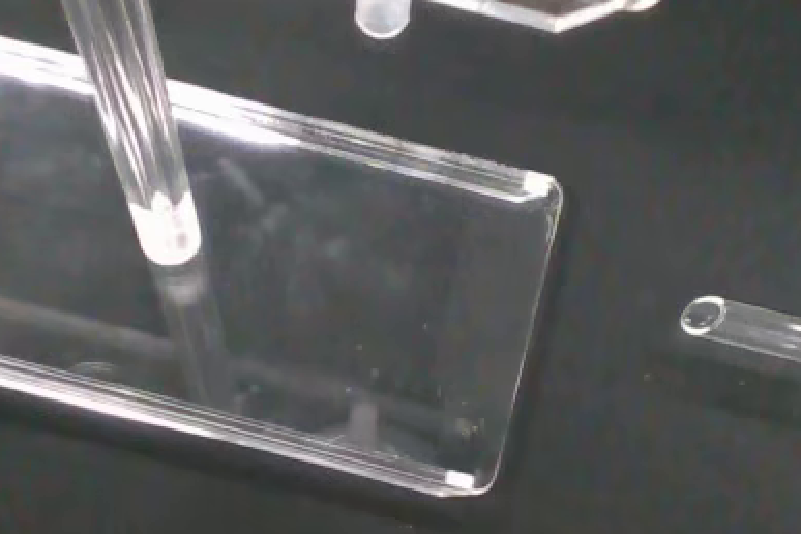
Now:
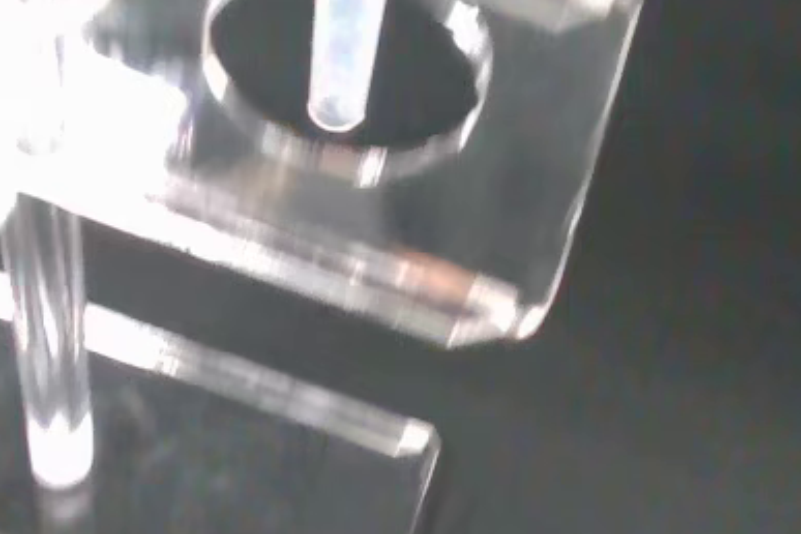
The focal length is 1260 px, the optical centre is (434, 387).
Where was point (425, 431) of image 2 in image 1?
[547, 177]
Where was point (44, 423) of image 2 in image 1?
[145, 200]
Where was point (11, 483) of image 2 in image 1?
[125, 271]
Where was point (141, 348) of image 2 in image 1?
[234, 118]
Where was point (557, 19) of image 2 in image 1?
out of view
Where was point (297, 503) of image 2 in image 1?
[418, 267]
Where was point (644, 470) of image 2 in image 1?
[796, 201]
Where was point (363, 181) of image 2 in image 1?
out of view
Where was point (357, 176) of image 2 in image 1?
out of view
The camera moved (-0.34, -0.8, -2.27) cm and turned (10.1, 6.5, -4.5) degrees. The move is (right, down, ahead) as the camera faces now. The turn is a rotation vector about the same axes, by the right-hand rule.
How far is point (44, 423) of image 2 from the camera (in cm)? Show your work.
Same point in image 1: (145, 200)
Lens distortion: small
Without the rotation = (145, 200) rotated by (-10.1, -6.5, 4.5) degrees = (2, 393)
Shift in x = 2 - 44 = -42 px
Pixels from centre = 2 - 434 = -432 px
Depth = (focal length * move right - pixels from centre * move ahead) / shift = (1260 * (-0.34) - (-432) * (-2.27)) / (-42) = (-428.4 - 980.64) / (-42) = -1409.04 / (-42) = 33.5 cm
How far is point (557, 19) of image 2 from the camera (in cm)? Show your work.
Same point in image 1: out of view, so can't triangulate
Estimated depth ~ 21.9 cm
